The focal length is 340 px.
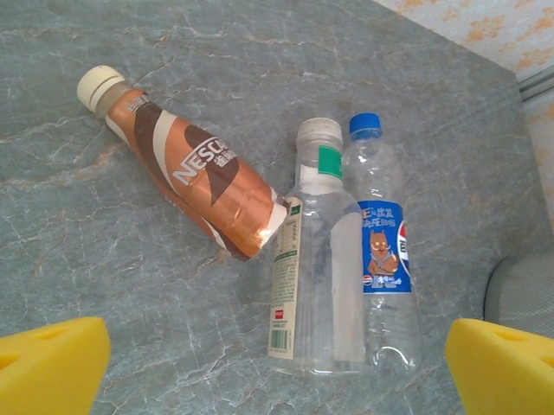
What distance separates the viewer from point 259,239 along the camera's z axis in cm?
22.0

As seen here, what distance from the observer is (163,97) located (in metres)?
0.275

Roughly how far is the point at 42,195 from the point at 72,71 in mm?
96

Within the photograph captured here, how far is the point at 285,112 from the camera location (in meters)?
0.332

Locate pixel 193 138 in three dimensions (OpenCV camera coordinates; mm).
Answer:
(-51, -45, 220)

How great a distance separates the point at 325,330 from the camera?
0.226 m

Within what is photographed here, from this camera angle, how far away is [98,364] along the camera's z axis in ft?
0.295

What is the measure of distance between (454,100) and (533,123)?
0.261 metres

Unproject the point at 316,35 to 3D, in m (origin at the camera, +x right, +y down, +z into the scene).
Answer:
(0.049, -0.194, 0.380)

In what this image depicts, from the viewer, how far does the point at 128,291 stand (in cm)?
23.0

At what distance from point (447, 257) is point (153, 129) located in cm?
35.4

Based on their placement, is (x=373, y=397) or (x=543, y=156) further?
(x=543, y=156)

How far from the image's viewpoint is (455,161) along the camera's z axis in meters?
0.455

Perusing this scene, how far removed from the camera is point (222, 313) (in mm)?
257

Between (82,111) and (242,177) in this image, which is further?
(82,111)

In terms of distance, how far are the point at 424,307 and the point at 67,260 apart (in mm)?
336

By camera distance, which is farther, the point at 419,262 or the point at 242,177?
the point at 419,262
